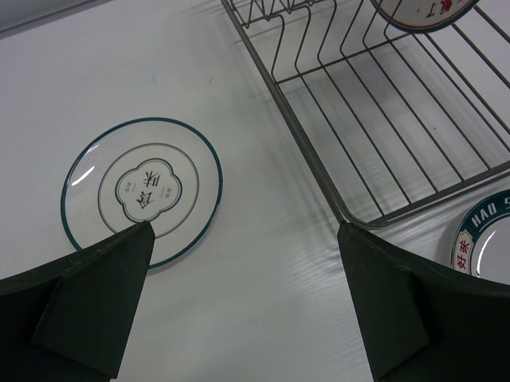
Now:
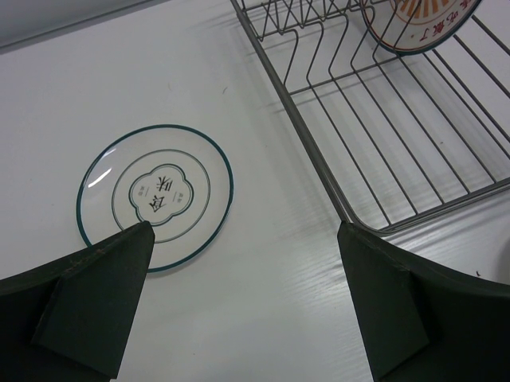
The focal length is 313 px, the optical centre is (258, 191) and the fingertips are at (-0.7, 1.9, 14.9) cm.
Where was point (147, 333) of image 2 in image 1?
[141, 332]
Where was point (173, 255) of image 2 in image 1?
[164, 251]
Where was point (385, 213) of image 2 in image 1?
[377, 204]
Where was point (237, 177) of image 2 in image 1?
[225, 170]
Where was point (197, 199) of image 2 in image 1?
[185, 194]
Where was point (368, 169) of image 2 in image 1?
[359, 158]
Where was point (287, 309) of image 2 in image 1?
[281, 303]
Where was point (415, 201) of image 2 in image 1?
[408, 190]
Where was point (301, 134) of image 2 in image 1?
[290, 124]
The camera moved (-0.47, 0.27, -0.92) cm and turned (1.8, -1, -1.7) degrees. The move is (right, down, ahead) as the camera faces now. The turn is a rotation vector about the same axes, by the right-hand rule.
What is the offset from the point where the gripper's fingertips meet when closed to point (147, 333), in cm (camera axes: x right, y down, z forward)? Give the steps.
Same point in image 1: (141, 332)
Lens distortion: small
Without the rotation = (141, 332) rotated by (-1.8, 1, 1.7) degrees = (141, 340)
Shift in y = 340 - 333 = 7 px, too small to triangulate
Depth: about 30.7 cm
Right of the camera: about -11.0 cm
Down from the camera: about 14.1 cm
Offset = (right, down, depth) - fingertips = (-11.0, 14.1, 30.7) - (-0.7, 1.9, 14.9) = (-10.3, 12.2, 15.8) cm
Between the fingers? no
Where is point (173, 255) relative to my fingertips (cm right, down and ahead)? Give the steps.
Same point in image 1: (164, 251)
Lens distortion: small
Without the rotation = (164, 251) rotated by (-1.8, 1, 1.7) degrees = (167, 258)
Shift in x = 167 - 173 = -6 px, too small to triangulate
Depth: about 33.4 cm
Right of the camera = (x - centre x) * depth / focal length = (173 - 258) * 33.4 / 313 = -9.1 cm
Down from the camera = (y - centre y) * depth / focal length = (255 - 191) * 33.4 / 313 = 6.8 cm
Offset = (right, down, depth) - fingertips = (-9.1, 6.8, 33.4) - (-0.7, 1.9, 14.9) = (-8.4, 4.9, 18.5) cm
Between the fingers? no
